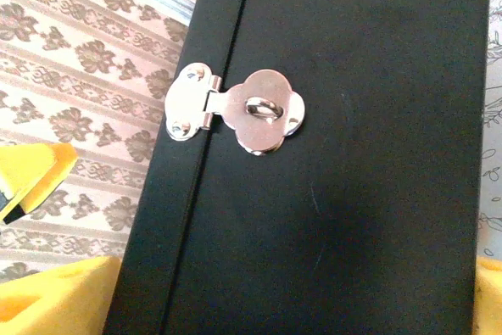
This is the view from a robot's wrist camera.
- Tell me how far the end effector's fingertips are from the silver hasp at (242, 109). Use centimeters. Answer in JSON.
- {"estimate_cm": 4.6}
